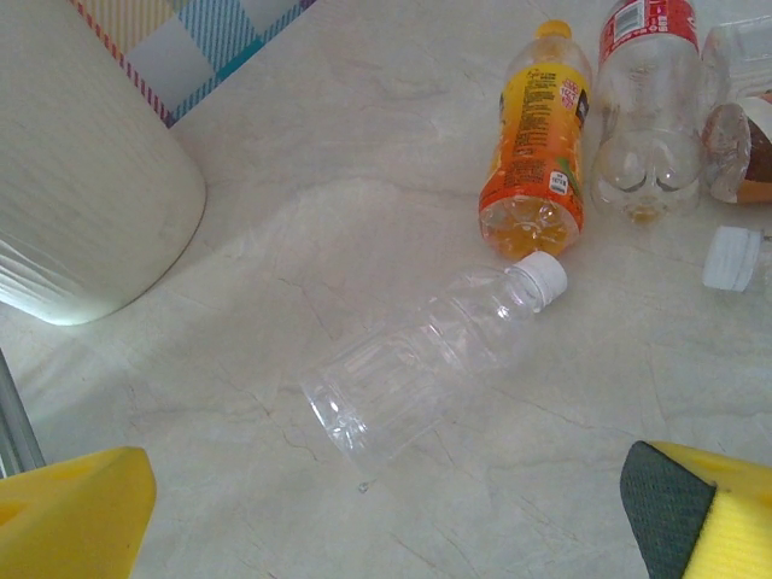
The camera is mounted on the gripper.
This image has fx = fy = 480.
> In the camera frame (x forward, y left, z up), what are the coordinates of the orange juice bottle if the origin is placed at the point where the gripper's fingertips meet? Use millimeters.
[184, -87, 82]
